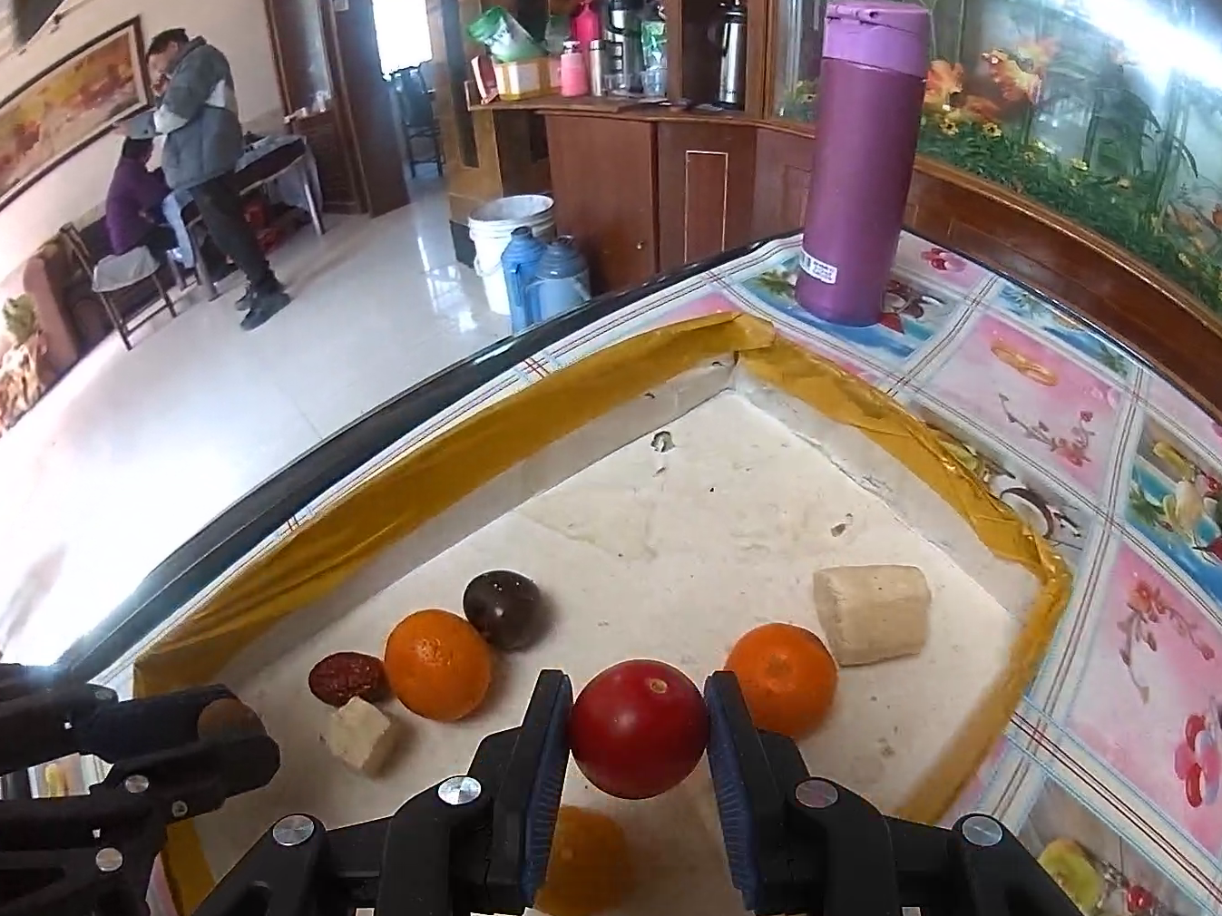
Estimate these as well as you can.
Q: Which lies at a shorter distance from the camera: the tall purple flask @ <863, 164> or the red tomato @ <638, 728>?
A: The red tomato
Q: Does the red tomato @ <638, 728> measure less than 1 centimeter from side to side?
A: No
